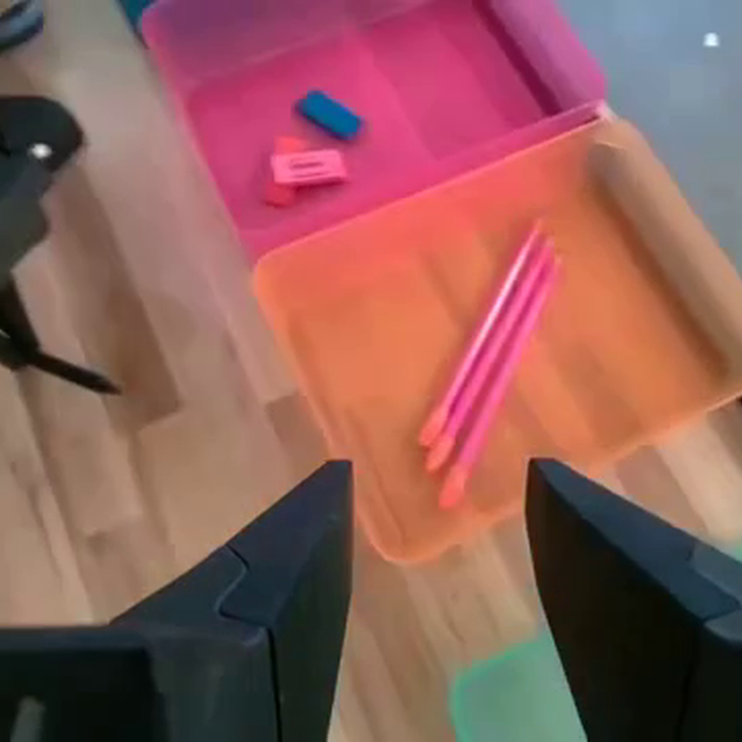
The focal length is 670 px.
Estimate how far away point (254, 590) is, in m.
0.064
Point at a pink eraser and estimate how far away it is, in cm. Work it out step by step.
Location: (306, 167)
Opposite edges: (273, 167), (345, 167)
Apparent size = 345 − 273 = 72 px
Physical size ≈ 5.0 cm
Depth = focal length × physical size / apparent size = 670 × 5.0 / 72 = 46.5 cm
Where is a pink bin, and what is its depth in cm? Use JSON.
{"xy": [466, 79], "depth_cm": 50.5}
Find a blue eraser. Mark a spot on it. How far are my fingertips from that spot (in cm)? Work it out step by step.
Where the fingertips would meet: pixel (450, 487), depth ≈ 10.9 cm
Blue eraser: pixel (324, 112), depth ≈ 47.8 cm
Ahead = object depth − fingertip depth = 47.8 − 10.9 = 36.9 cm
Right of the fingertips ≈ -5.4 cm
Down from the fingertips ≈ -20.6 cm
Total distance = √(ahead² + right² + down²) = √(36.9² + (-5.4)² + (-20.6)²) = 42.6 cm
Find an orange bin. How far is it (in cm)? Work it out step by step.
Location: (658, 341)
Opposite edges: (319, 422), (699, 223)
Apparent size = √((699 − 319)² + (422 − 223)²) = 429 px
Physical size ≈ 26.6 cm
Depth = focal length × physical size / apparent size = 670 × 26.6 / 429 = 41.5 cm
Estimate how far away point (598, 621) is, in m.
0.079
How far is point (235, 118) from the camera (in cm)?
48.4
